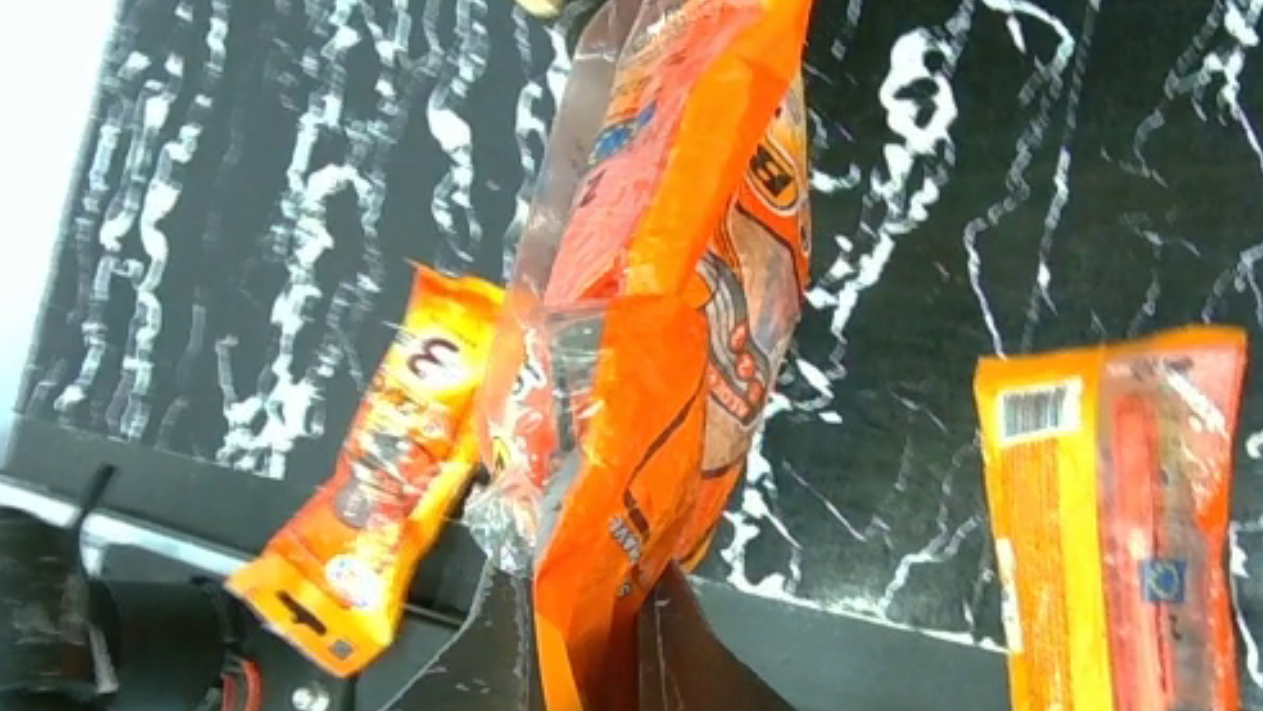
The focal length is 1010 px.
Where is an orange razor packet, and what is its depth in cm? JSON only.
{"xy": [332, 576], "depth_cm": 41.8}
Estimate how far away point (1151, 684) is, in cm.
25.4
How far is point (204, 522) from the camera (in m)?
0.515
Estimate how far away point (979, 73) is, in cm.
33.6
